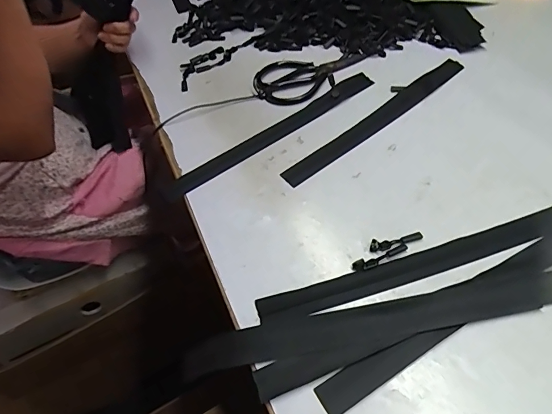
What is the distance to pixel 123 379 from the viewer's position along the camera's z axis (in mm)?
962

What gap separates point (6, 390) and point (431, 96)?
0.922 m

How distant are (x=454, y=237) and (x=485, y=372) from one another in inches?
5.66

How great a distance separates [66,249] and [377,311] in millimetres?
561

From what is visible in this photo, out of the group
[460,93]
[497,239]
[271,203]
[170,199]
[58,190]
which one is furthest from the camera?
[170,199]

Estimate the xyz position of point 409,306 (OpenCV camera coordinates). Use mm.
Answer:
(131, 98, 395)

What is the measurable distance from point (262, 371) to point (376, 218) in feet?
0.673

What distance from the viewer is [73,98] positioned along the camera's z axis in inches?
32.77

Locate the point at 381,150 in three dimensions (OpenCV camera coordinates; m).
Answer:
(0.140, -0.074, 0.535)

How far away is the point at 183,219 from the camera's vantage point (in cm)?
80.4

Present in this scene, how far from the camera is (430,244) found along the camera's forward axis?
17.26 inches

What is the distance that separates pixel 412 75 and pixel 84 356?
81.5cm

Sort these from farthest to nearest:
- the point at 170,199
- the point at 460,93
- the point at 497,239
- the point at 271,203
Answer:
the point at 170,199, the point at 460,93, the point at 271,203, the point at 497,239

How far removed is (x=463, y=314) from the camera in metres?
0.384

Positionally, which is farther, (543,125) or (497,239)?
(543,125)

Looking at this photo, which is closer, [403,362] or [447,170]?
[403,362]

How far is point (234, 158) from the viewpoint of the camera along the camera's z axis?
556mm

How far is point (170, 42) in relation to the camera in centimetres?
74.0

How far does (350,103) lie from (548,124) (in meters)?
0.272

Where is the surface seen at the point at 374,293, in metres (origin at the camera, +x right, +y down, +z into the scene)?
(0.100, 0.088, 0.411)

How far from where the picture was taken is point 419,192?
48.4cm

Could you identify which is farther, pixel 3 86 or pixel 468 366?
pixel 3 86

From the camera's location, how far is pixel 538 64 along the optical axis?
61.8 centimetres
